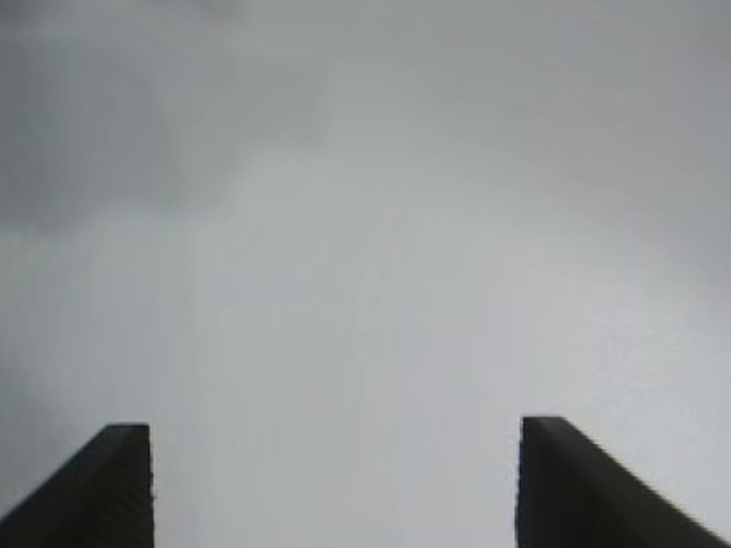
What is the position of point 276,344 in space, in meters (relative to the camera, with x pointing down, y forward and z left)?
(0.023, 0.281, 0.029)

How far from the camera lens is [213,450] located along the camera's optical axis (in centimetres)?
28.6

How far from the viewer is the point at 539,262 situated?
0.922 feet

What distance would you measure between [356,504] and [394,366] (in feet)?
0.161

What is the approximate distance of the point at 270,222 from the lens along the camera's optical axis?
0.896ft

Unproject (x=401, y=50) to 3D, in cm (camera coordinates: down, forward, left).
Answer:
(-6.9, 26.8, -1.1)

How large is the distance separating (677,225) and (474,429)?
9.1cm

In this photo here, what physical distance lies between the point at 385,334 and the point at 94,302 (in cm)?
9.4

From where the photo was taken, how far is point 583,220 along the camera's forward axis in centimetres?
28.0

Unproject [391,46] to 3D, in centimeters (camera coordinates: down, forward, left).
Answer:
(-7.0, 26.8, -0.8)

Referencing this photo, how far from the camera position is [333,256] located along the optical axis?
27.6cm

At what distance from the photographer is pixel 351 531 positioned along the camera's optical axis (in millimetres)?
294

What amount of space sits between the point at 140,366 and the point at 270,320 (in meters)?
0.045

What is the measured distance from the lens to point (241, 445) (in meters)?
0.287

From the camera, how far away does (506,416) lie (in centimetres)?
28.9

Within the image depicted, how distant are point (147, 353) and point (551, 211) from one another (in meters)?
0.136

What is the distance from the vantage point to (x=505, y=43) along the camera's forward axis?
270mm

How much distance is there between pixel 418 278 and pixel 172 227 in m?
0.079
